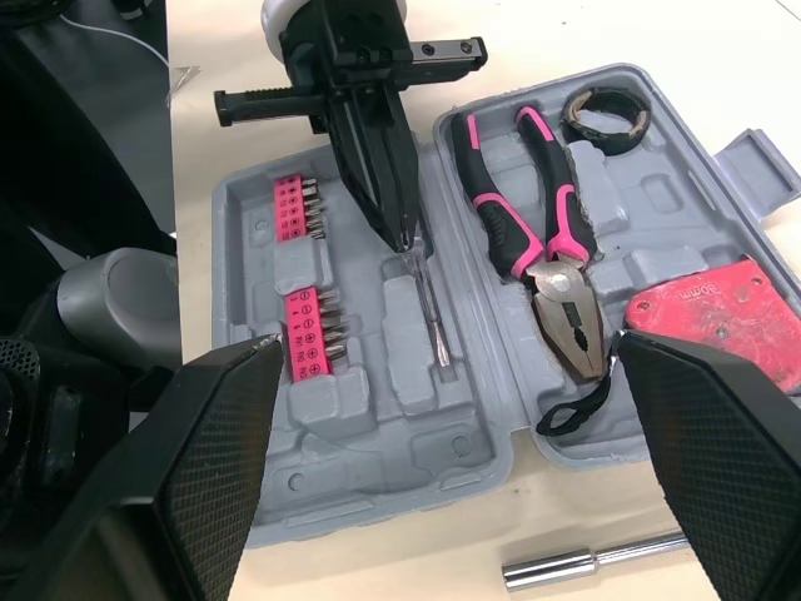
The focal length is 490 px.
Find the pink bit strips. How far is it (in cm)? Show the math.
Position in the image: (311, 331)
Opposite edges: (287, 337), (322, 331)
Apparent size = sqrt((322 - 287)**2 + (337 - 331)**2) = 36 px
Real size ~ 1.6 cm
Distance from the camera = focal length * real size / apparent size = 490 * 1.6 / 36 = 21.8 cm
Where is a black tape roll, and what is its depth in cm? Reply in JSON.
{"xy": [603, 115], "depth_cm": 26.4}
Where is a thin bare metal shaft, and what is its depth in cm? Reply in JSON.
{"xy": [428, 307], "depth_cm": 22.2}
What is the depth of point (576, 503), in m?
0.19
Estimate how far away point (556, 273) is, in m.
0.21
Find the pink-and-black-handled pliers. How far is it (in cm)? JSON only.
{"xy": [502, 234], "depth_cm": 22.2}
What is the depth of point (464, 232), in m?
0.23
